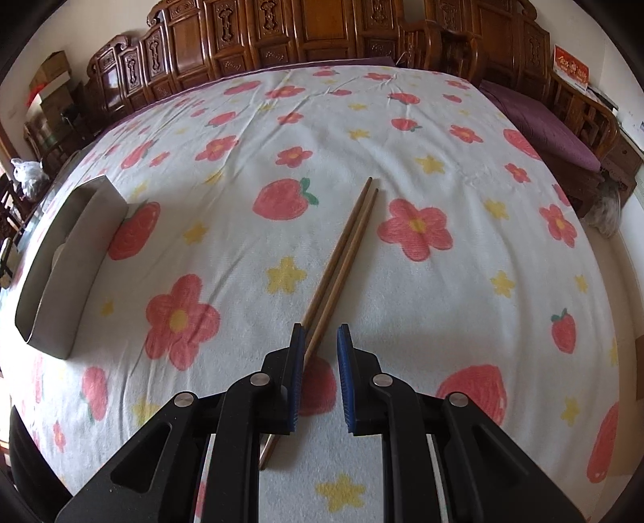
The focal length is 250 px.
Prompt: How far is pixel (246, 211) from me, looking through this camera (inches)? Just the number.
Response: 7.6

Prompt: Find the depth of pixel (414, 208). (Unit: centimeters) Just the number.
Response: 17.7

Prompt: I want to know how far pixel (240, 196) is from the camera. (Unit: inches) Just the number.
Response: 8.0

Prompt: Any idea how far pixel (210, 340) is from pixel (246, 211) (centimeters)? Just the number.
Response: 10.6

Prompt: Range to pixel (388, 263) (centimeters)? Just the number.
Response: 15.6

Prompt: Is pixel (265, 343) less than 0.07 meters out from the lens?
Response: no

